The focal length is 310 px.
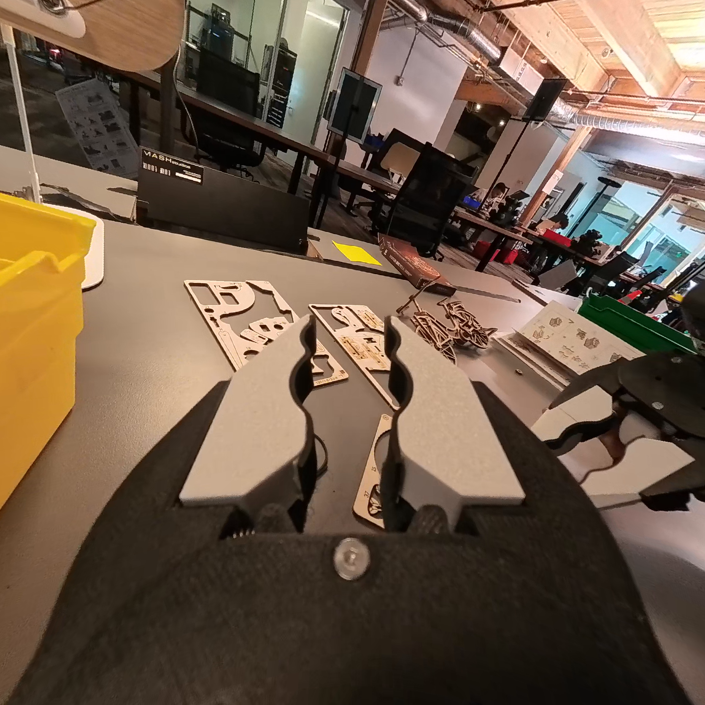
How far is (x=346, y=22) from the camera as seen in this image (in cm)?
470.9

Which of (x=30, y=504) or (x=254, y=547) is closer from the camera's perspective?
(x=254, y=547)

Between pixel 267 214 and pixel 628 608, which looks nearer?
pixel 628 608

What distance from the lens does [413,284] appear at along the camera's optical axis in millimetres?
562

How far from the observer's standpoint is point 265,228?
0.519 m

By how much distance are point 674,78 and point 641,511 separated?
733.6cm

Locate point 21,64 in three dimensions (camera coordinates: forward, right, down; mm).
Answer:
(3583, -3856, -3368)

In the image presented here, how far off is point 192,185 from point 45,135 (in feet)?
10.509

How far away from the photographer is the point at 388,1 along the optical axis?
4079 mm

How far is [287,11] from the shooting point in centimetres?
460.0

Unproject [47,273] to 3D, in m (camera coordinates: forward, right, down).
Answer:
(0.106, -0.104, -0.027)

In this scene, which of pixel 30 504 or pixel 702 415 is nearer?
pixel 30 504

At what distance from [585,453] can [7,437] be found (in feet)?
1.418

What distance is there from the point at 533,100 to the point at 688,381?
12.551ft

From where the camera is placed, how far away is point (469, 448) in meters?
0.073

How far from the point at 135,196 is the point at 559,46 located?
727.4cm

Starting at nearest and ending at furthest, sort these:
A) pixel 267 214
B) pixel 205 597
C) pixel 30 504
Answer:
1. pixel 205 597
2. pixel 30 504
3. pixel 267 214

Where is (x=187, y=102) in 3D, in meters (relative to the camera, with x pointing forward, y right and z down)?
(1.643, -0.885, -1.351)

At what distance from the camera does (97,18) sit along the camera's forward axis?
20.7cm

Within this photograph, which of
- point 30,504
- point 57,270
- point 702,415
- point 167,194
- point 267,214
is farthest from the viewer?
point 267,214

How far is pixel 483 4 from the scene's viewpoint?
421.7cm

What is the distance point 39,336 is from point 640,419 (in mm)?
349

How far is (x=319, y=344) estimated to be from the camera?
11.72 inches
